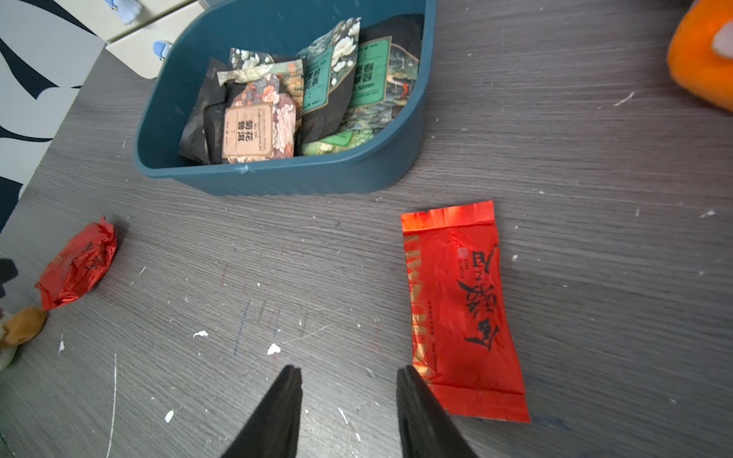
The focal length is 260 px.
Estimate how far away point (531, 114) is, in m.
0.171
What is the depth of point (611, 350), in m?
0.124
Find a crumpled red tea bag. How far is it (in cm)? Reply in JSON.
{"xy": [77, 265], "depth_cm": 26.8}
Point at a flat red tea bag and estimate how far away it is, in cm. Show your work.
Position in the image: (460, 317)
Edge pixels: (412, 327), (505, 311)
Size in pixels = sqrt((505 - 412)^2 + (327 - 311)^2) = 94 px
True size: about 4.9 cm
Depth = focal length * true size / size in pixels = 260 * 4.9 / 94 = 13.6 cm
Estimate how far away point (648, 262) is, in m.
0.129
